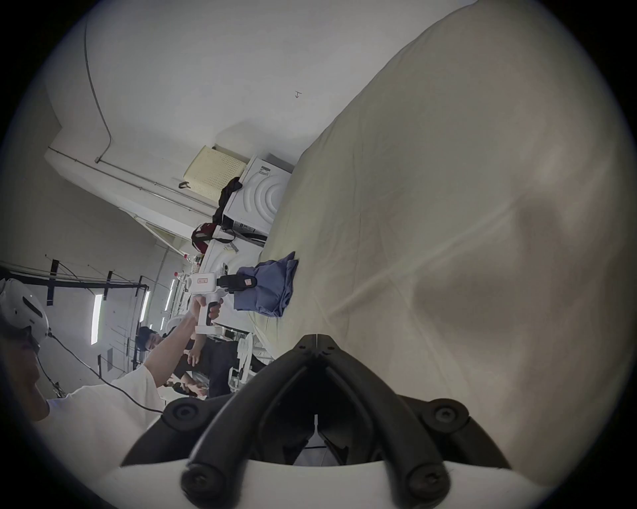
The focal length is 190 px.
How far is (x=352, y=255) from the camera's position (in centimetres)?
27.9

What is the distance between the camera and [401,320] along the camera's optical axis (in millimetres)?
165

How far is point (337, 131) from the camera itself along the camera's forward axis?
65.7 centimetres

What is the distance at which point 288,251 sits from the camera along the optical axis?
598 millimetres

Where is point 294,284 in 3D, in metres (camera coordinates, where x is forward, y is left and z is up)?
(0.459, 0.061, -0.073)

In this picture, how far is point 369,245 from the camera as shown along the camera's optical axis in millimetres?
252

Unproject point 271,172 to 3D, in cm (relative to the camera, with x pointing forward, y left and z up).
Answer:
(133.0, 36.1, 63.0)

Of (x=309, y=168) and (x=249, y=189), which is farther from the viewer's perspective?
(x=249, y=189)

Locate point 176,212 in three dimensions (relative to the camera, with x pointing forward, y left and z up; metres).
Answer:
(1.667, 1.578, 0.469)

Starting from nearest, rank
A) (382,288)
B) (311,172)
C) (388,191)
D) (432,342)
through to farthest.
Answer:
(432,342) < (382,288) < (388,191) < (311,172)

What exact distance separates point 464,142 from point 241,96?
1359 millimetres

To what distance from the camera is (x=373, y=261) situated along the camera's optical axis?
0.233 m

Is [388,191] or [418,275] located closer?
[418,275]

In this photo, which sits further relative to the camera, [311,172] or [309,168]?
[309,168]

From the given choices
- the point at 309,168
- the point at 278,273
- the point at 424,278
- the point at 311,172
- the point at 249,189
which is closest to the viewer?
the point at 424,278

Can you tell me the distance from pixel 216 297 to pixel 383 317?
0.517 metres

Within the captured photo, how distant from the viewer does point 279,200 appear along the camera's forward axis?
4.334ft

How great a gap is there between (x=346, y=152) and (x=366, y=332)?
1.499 ft

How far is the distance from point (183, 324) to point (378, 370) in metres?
0.600

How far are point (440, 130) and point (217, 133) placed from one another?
168.6 cm

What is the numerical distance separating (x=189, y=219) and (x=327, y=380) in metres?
2.237

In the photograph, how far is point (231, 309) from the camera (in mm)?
1041

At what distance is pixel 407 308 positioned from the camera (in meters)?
0.165
